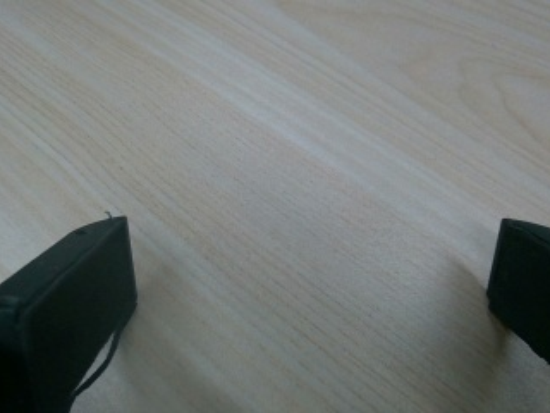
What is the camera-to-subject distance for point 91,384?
0.09 m

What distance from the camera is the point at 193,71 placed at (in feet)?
0.45

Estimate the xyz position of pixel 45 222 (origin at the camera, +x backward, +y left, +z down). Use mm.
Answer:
(-109, 67, 5)

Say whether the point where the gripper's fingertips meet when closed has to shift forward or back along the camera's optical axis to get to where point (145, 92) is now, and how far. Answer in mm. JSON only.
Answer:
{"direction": "forward", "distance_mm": 19}

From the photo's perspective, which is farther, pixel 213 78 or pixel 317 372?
pixel 213 78

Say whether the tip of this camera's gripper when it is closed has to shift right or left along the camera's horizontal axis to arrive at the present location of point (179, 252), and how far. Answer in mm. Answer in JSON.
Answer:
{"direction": "left", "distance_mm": 36}

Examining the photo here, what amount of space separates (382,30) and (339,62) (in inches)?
1.01

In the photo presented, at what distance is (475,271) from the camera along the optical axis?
3.99 inches

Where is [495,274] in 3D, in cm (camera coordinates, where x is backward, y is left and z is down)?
(-8.5, -5.1, 1.6)

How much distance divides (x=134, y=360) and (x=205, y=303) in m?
0.02

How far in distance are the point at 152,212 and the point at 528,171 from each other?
0.12 m

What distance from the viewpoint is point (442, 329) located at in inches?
3.72

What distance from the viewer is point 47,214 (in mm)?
110

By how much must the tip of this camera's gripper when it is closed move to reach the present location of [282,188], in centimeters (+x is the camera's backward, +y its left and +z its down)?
(-0.1, 0.7, -1.2)

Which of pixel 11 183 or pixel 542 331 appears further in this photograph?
pixel 11 183

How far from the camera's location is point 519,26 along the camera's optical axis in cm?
14.5

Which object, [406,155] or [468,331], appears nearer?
[468,331]

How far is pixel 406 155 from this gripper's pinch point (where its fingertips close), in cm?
4.0

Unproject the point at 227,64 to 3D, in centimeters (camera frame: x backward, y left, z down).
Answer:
(-13.7, 1.7, -5.2)

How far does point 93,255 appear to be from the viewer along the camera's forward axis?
0.07 meters

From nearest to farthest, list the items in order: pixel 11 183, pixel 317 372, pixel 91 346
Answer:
pixel 91 346 < pixel 317 372 < pixel 11 183

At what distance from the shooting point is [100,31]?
145mm

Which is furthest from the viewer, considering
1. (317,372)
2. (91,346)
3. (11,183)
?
(11,183)

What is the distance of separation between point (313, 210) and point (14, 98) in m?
0.11

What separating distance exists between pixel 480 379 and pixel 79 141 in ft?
0.44

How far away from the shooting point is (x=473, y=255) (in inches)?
4.07

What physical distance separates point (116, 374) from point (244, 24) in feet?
0.42
